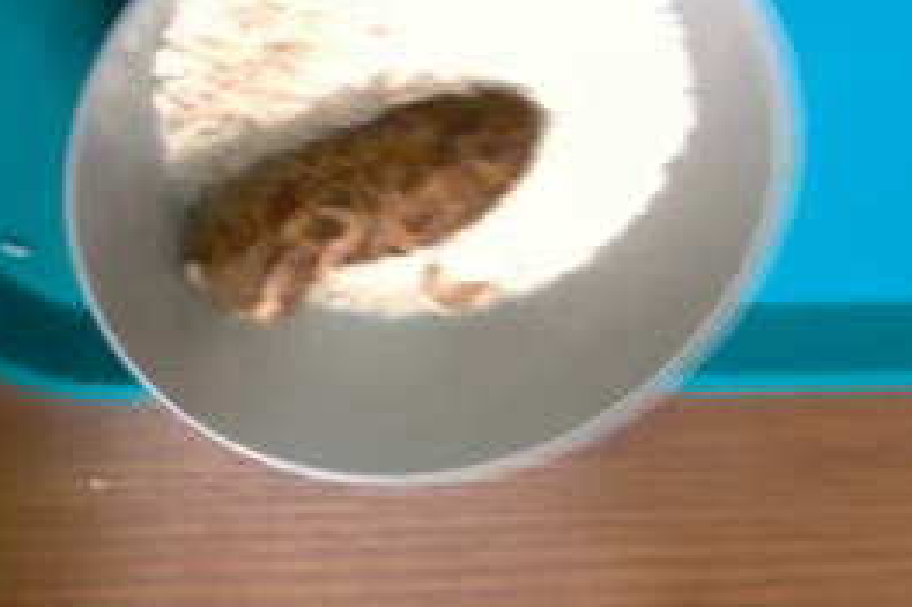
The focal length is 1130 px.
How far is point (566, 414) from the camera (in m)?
0.22
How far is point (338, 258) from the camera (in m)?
0.21
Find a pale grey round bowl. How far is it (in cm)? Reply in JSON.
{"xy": [369, 400], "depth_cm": 23.5}
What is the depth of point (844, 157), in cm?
23.6
